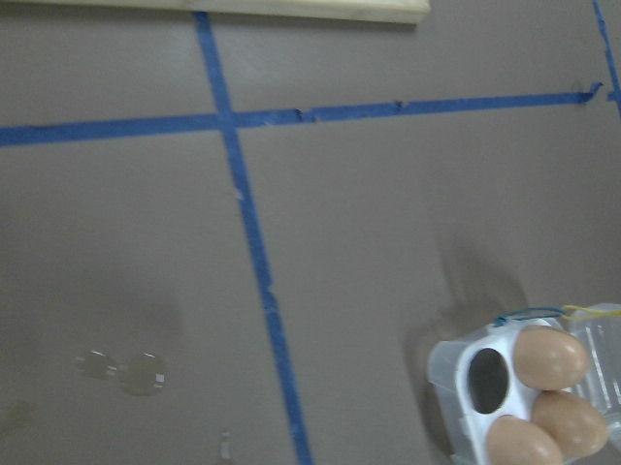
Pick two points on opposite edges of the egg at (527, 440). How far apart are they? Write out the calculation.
Actual size ~ 4.0 cm
Opposite edges: (486, 440), (553, 440)
Size in pixels = 553 - 486 = 67 px
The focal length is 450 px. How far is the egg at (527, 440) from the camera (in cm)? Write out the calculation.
Distance = focal length * actual size / size in pixels = 450 * 4.0 / 67 = 26.9 cm
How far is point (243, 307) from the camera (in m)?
0.263
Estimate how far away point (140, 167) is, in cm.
24.8
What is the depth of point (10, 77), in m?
0.226
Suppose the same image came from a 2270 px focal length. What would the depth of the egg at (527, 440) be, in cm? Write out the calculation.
Distance = focal length * actual size / size in pixels = 2270 * 4.0 / 67 = 135.5 cm
